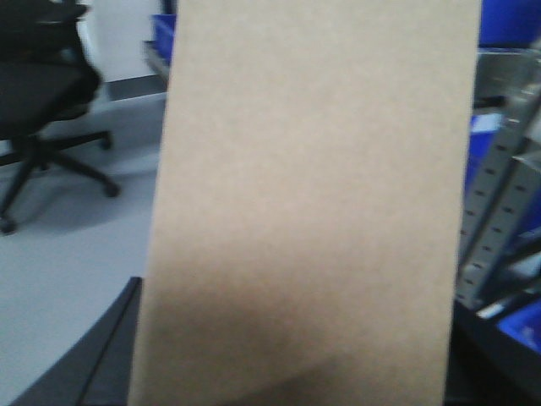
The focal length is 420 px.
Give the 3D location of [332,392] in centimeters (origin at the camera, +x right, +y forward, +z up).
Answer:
(1.1, 7.4, -3.6)

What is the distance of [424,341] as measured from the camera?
7.5cm

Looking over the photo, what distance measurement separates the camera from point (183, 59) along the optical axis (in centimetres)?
7.7

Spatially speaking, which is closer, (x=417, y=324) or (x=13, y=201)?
(x=417, y=324)

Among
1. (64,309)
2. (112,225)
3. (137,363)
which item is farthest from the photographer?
(112,225)

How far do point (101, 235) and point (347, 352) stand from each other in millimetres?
1445

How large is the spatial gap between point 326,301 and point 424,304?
0.018 metres

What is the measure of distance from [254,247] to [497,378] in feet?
0.147

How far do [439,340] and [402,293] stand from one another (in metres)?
0.010

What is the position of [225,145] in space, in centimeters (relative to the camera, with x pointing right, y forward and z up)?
(-0.8, 7.6, 0.8)

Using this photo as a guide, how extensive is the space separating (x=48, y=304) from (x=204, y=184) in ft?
4.242

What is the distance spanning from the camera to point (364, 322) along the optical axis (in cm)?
7.6

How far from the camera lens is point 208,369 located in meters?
0.073

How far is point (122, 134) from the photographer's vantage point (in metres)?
1.951

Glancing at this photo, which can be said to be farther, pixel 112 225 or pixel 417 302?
pixel 112 225

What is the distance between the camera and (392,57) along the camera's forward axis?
0.255ft

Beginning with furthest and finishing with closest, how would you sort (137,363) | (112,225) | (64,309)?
(112,225) > (64,309) > (137,363)

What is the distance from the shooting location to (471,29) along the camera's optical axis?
0.263 ft

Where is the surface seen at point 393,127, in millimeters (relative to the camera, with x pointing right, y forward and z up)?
(23, 77, 11)

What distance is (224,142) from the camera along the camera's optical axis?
0.076 metres

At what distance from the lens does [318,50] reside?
3.04 inches

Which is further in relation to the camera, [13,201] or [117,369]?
[13,201]
